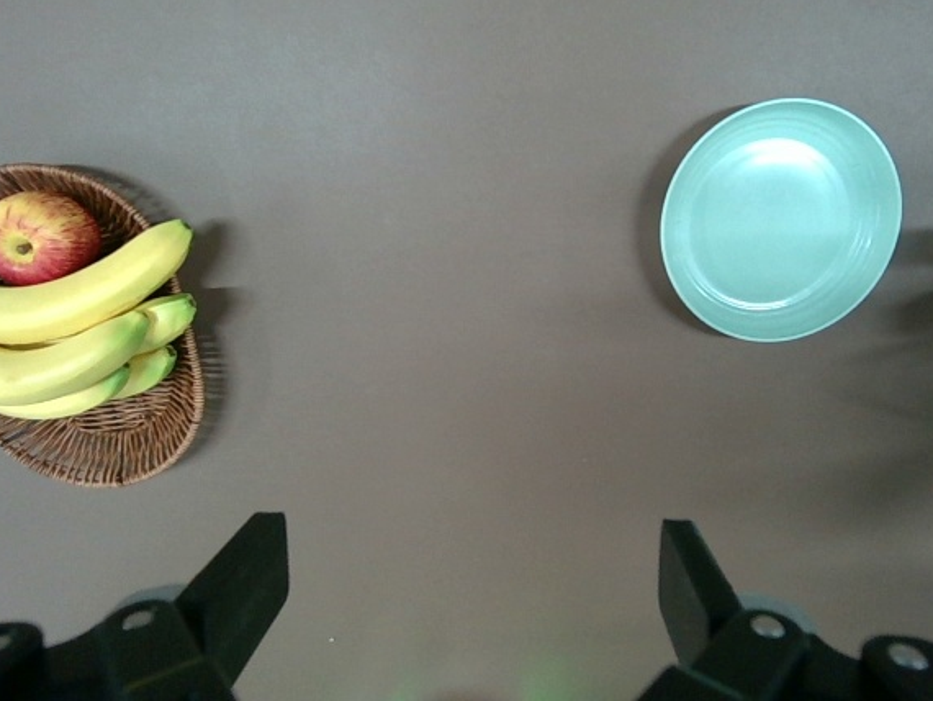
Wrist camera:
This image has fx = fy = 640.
* **the yellow banana at (56, 308) depth value:** 45.5 cm
* **the red apple z distance from camera:** 46.1 cm
* **the plate at (783, 202) est. width:** 19.5 cm
